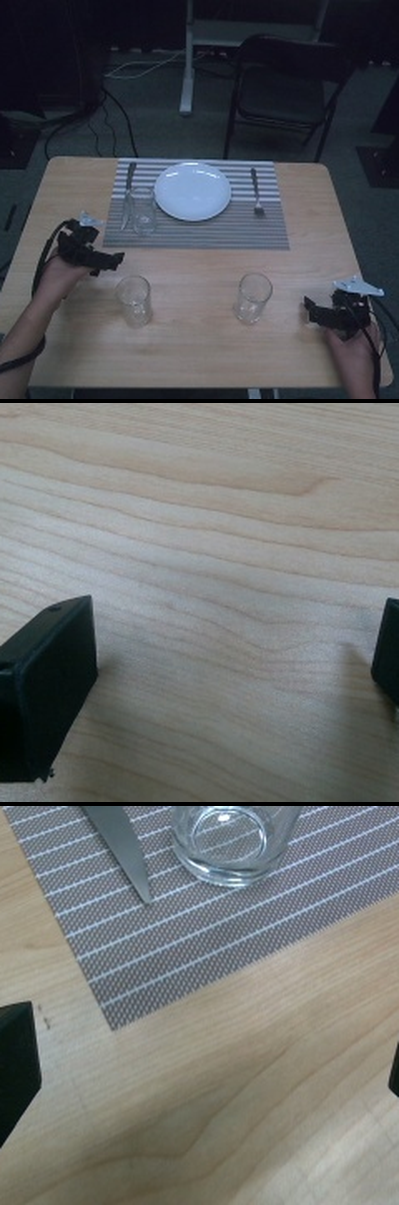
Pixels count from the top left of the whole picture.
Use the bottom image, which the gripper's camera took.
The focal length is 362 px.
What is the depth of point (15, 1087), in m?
0.080
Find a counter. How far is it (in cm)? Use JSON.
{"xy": [295, 1081], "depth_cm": 14.6}
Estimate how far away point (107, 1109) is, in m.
0.140
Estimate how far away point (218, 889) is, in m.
0.177
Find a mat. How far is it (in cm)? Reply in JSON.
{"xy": [261, 913], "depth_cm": 17.3}
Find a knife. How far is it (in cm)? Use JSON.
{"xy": [122, 848], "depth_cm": 18.3}
